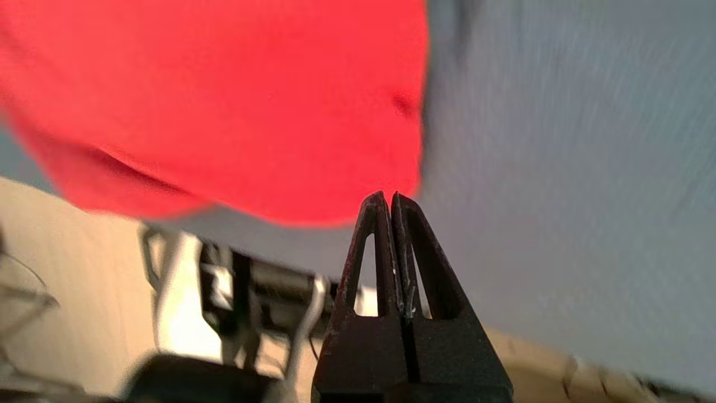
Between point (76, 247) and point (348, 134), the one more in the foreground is point (348, 134).
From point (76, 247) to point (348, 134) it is 125.4 cm.
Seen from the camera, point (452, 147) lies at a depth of 18.7 cm.
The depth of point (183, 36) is 15.5 cm.
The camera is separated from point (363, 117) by 16.2 cm.
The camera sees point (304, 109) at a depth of 16.4 cm.
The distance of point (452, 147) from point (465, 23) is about 5.8 cm.
